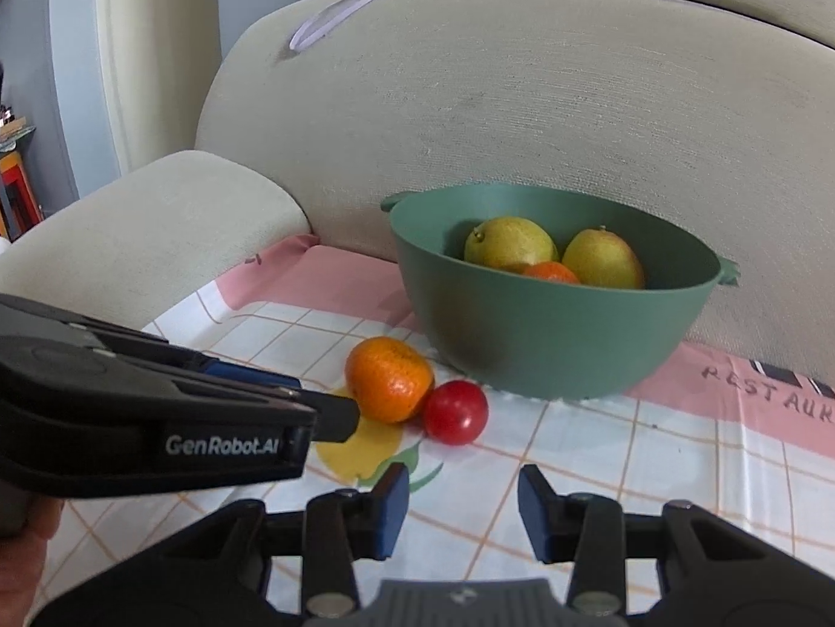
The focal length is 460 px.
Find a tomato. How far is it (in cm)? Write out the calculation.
Pixel: (455, 411)
Edges: (445, 444), (465, 380)
Size in pixels = √((465 - 445)² + (444 - 380)²) = 67 px
True size ≈ 2.8 cm
Depth = focal length · true size / size in pixels = 460 · 2.8 / 67 = 19.2 cm
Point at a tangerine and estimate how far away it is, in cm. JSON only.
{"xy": [388, 377], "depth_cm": 18.7}
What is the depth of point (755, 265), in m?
0.27
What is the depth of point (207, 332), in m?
0.29
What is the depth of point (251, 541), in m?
0.07
